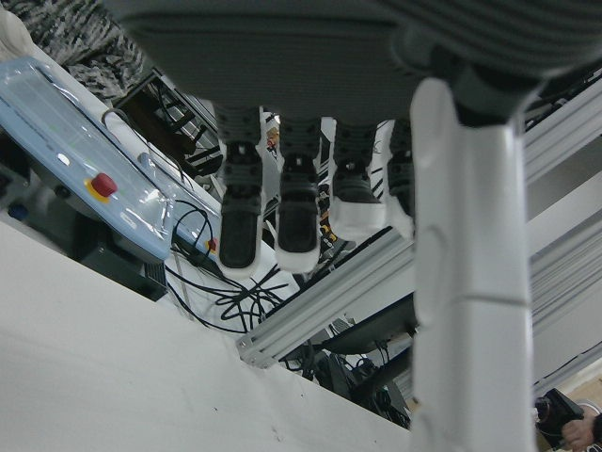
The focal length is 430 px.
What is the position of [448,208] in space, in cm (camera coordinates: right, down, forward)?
(2.4, -0.3, 7.3)

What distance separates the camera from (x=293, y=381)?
2.401 ft

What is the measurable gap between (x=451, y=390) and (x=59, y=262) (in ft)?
1.435

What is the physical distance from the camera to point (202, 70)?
0.289ft

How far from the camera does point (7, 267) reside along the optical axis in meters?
0.361

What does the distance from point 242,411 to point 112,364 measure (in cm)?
20.1

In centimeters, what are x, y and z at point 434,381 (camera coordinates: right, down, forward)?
(2.1, 2.5, 6.9)

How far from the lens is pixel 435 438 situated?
0.068m

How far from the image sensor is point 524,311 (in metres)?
0.068

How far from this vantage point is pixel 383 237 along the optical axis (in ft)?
1.895

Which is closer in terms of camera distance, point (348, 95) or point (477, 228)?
point (477, 228)

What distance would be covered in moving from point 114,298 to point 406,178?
0.390 metres

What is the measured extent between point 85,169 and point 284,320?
0.332 m

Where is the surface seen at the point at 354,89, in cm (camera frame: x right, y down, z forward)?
(1.1, -2.9, 9.2)

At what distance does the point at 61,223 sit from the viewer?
56.1cm

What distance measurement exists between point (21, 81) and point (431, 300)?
2.138 feet

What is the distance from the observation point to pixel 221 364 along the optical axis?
56.0 cm

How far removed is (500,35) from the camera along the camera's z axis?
0.063m

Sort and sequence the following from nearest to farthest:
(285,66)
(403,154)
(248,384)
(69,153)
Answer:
(285,66) → (403,154) → (69,153) → (248,384)

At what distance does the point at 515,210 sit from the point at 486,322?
1.9cm

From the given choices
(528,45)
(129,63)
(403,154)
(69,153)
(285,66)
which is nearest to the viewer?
(528,45)

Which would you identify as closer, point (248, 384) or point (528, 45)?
point (528, 45)
